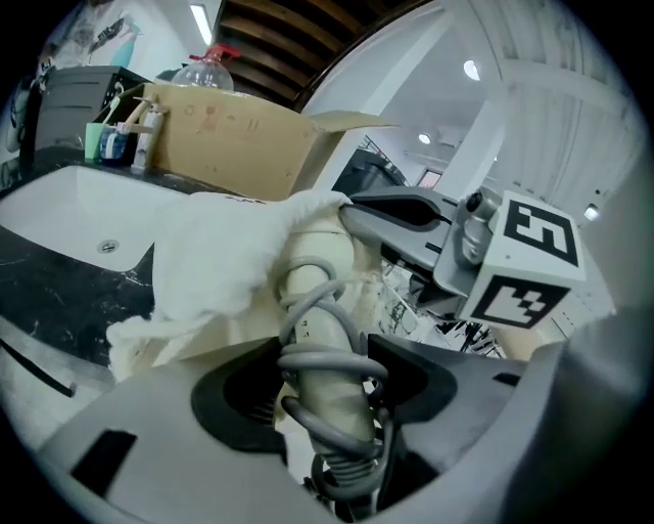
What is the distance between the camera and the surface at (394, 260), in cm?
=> Around 12.5 cm.
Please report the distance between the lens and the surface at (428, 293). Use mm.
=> About 117 mm from the camera.
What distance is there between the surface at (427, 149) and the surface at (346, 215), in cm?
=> approx 745.6 cm
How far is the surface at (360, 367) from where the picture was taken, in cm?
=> Somewhere near 6.5 cm.
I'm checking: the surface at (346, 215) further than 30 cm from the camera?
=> No
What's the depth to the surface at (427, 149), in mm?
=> It's 4643 mm away.
